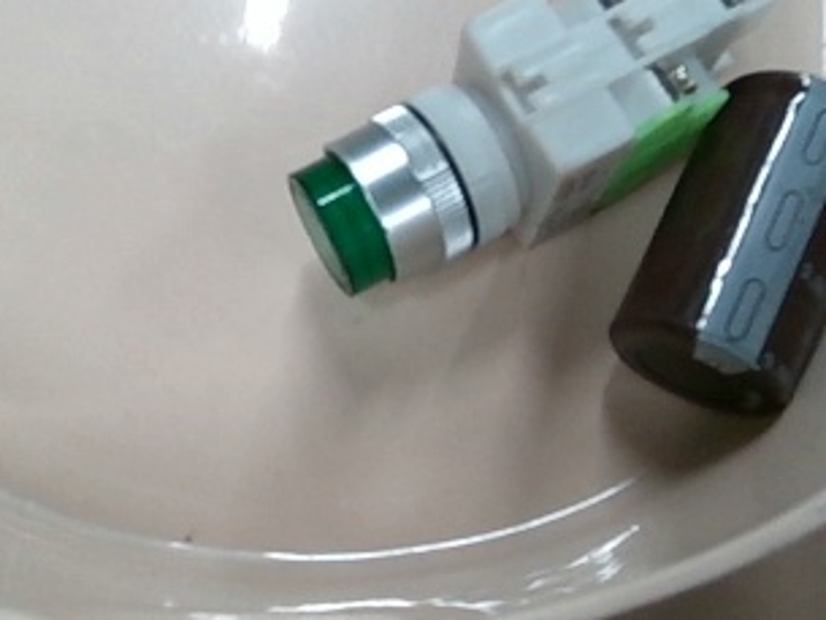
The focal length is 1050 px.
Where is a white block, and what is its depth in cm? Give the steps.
Pixel: (553, 128)
Opposite edges: (464, 33), (607, 199)
Size in pixels = √((607 − 464)² + (199 − 33)²) = 219 px
Physical size ≈ 3.9 cm
Distance from the camera = focal length × physical size ÷ size in pixels = 1050 × 3.9 ÷ 219 = 18.7 cm
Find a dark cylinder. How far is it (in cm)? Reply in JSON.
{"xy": [754, 239], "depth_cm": 17.0}
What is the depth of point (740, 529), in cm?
13.7
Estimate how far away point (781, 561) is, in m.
0.34
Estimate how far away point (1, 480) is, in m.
0.18
